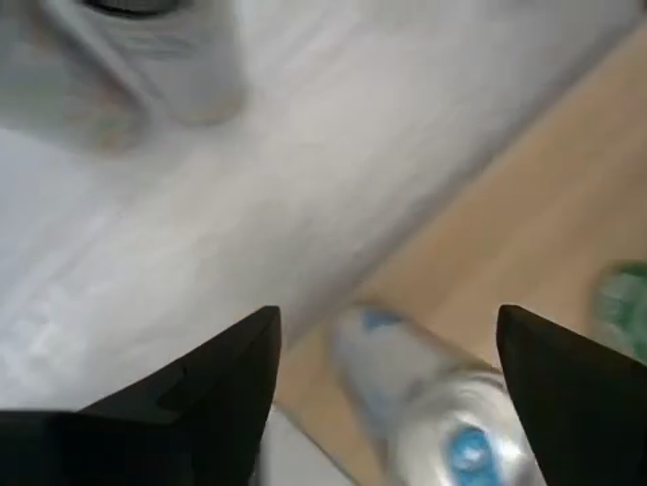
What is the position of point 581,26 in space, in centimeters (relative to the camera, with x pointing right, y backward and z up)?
(19.1, -31.2, 16.0)

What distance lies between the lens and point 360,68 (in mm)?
286

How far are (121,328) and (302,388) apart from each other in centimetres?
12.1

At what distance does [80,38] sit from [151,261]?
13.1 cm

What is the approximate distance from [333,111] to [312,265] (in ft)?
0.334

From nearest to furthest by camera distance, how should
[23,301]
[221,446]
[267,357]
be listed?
[221,446] < [267,357] < [23,301]

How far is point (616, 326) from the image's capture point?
0.253 m

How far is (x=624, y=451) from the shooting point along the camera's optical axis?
6.0 centimetres

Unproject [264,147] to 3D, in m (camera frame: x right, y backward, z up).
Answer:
(-0.037, -0.282, 0.061)

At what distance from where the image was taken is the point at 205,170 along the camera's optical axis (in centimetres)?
28.0

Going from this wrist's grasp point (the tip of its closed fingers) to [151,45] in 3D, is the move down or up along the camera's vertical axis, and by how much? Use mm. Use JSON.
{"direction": "up", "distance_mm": 86}

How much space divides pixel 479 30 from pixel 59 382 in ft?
1.179

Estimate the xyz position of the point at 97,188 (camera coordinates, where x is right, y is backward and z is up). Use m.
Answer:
(-0.139, -0.274, 0.034)

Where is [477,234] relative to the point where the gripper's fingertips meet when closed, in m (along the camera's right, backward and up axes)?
(0.081, -0.160, 0.026)

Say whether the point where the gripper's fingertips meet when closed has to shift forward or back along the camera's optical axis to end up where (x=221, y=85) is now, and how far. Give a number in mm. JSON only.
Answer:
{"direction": "forward", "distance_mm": 112}

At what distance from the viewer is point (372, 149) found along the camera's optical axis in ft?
0.956

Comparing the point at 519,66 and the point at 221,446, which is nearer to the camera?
the point at 221,446

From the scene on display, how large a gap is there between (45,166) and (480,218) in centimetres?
26.7

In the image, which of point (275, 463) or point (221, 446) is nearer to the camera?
point (221, 446)

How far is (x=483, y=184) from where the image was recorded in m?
0.267

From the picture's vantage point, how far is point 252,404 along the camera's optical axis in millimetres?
85

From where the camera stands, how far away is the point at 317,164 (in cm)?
28.7

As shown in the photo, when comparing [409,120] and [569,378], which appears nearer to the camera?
[569,378]

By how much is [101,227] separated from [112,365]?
0.285 feet

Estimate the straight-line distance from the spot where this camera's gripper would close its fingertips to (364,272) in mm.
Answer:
189

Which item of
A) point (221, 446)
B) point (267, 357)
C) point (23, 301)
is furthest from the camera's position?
point (23, 301)

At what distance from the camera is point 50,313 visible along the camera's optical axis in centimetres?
27.4
